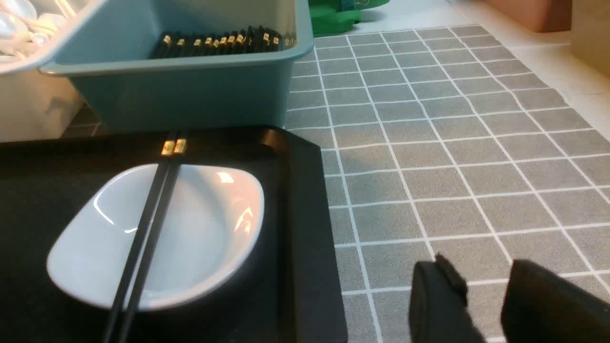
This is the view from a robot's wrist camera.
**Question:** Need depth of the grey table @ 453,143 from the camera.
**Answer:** Approximately 39.8 cm.

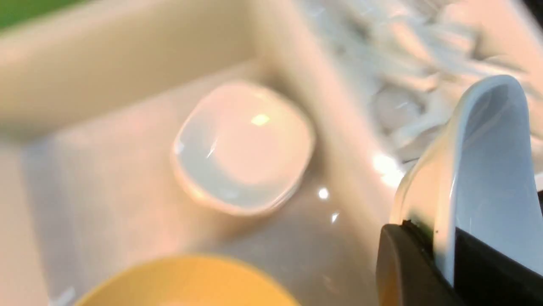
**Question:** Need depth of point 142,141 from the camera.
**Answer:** Approximately 46.7 cm.

